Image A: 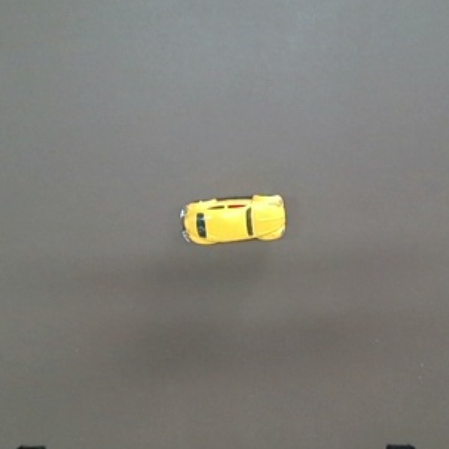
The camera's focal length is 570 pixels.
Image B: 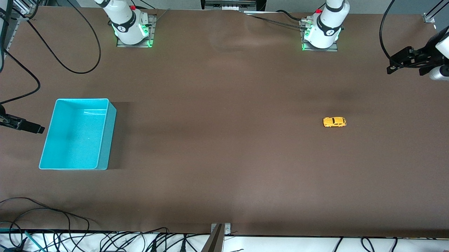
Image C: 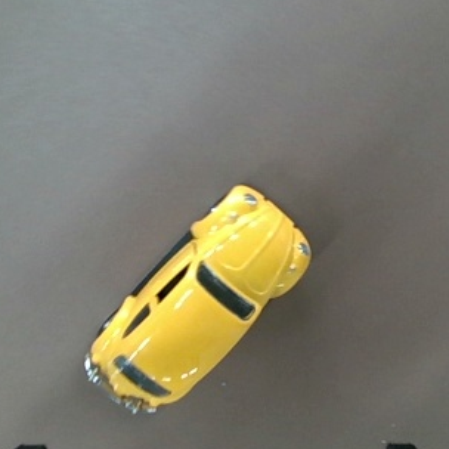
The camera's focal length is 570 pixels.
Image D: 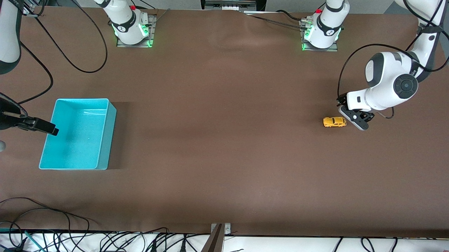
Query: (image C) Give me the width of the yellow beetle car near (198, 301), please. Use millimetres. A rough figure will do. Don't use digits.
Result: Forty-seven millimetres
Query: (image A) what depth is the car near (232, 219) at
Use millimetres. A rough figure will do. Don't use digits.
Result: Five hundred eighty-four millimetres
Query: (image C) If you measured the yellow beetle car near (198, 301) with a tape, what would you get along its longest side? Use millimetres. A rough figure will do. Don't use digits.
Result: One hundred seven millimetres
